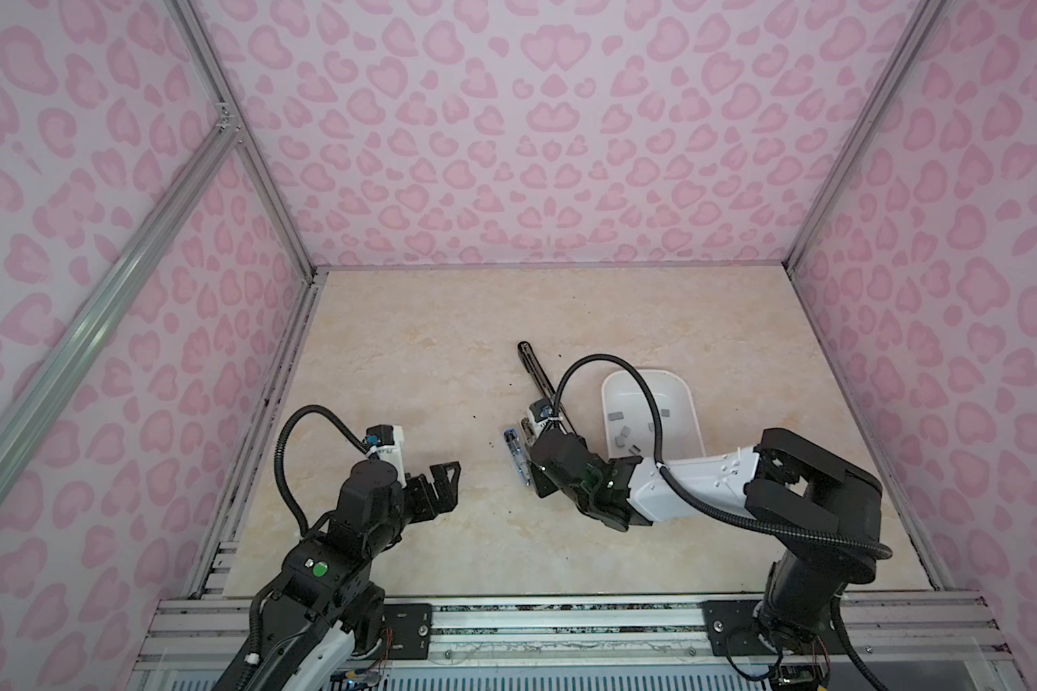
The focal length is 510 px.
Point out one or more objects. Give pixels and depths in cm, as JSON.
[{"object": "aluminium base rail", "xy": [902, 636], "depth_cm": 74.4}]
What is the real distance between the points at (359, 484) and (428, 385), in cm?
43.6
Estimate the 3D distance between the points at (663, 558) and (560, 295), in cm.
58.2
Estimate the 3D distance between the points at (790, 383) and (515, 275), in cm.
63.4
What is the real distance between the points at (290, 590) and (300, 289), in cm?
84.9
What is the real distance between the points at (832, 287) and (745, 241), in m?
0.21
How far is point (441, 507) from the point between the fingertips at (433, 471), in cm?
9.7
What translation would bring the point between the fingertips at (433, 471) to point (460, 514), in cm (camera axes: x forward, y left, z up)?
4.6, -3.8, -8.8
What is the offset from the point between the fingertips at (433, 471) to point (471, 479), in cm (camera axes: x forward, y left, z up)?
8.9, -5.2, -4.3
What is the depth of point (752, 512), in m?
0.47
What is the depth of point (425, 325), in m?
1.12
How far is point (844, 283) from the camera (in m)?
1.09
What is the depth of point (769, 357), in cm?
106.5
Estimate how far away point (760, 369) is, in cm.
105.1
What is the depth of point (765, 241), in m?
1.22
